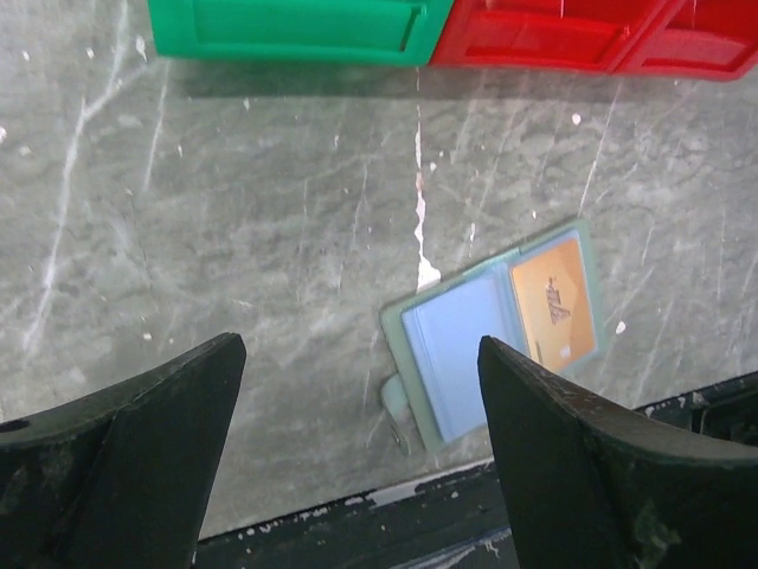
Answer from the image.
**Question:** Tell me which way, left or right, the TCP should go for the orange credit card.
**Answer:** Easy: right.

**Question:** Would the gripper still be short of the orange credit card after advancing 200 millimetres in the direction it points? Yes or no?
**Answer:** No

